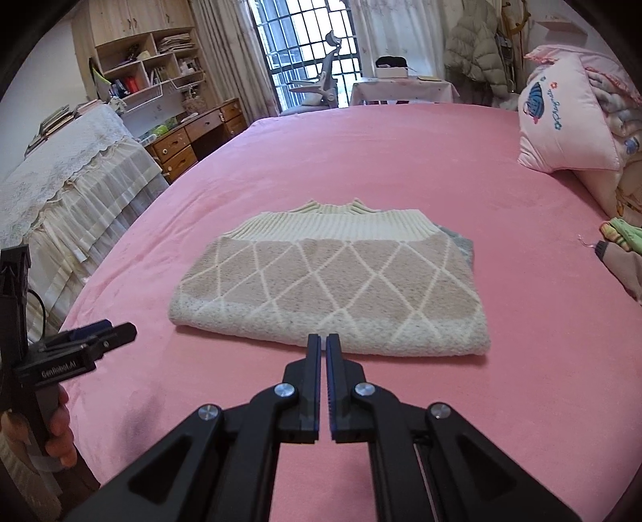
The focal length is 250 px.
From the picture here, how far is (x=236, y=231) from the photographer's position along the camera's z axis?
44.0cm

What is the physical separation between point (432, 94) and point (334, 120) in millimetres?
829

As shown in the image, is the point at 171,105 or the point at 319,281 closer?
the point at 319,281

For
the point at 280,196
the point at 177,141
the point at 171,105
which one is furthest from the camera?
the point at 171,105

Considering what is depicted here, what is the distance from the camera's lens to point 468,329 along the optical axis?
8.99 inches

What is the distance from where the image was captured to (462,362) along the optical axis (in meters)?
0.229

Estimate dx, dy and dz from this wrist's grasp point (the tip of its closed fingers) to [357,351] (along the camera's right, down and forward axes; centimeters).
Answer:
(3.8, 4.6, 13.0)

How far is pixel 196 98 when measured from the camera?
172.2 centimetres

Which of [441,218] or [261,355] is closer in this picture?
[261,355]

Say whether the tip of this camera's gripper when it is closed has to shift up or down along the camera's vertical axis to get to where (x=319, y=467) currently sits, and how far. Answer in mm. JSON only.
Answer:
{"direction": "down", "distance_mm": 148}

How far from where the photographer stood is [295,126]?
97.0cm

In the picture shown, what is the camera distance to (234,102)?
1.776 m

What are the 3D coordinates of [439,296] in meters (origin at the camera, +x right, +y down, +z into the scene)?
(0.141, 0.024, 0.272)

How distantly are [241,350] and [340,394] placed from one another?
0.247m

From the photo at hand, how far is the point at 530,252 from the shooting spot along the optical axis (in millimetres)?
304

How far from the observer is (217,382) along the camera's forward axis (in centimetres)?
26.5

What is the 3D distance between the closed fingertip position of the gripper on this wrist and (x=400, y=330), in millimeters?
155

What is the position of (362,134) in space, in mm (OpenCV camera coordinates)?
(139, -488, 739)

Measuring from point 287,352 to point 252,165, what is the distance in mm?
652

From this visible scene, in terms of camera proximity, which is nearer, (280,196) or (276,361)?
(276,361)

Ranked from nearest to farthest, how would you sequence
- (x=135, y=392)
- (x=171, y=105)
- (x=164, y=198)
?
(x=135, y=392) < (x=164, y=198) < (x=171, y=105)

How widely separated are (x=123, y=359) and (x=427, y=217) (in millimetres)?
601

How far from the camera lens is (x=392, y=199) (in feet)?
1.479

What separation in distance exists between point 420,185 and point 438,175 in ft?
0.236

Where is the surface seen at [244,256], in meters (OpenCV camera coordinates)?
(-0.129, -0.033, 0.391)

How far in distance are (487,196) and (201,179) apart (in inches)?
33.78

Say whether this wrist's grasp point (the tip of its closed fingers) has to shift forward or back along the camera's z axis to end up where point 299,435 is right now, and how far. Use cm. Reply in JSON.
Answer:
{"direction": "back", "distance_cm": 6.4}
